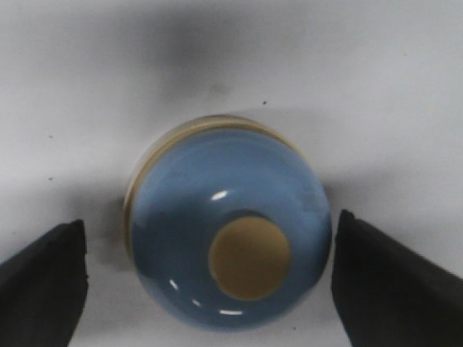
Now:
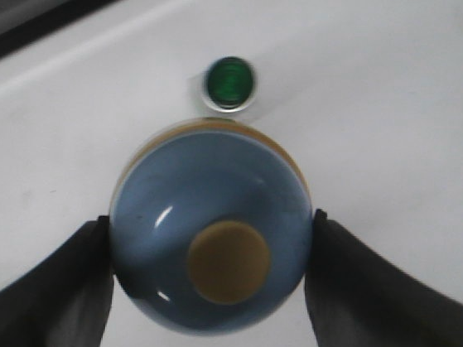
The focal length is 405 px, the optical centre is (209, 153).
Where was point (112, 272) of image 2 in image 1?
on the gripper
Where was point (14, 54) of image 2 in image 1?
out of view
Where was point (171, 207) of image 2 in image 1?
moved
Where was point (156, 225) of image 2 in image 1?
moved
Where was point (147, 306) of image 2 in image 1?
on the gripper
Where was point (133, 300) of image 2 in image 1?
on the gripper
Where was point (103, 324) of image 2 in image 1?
on the gripper
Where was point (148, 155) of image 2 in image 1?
moved
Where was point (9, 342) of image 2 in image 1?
on the gripper
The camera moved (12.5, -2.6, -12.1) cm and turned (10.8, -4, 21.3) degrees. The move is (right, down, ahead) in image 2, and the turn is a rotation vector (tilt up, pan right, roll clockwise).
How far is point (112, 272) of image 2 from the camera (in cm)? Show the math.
In image 1: it moves with the camera, so can't triangulate
Depth by eye ~ 11.5 cm
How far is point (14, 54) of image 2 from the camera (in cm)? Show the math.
In image 1: out of view, so can't triangulate
Depth by eye ~ 26.8 cm
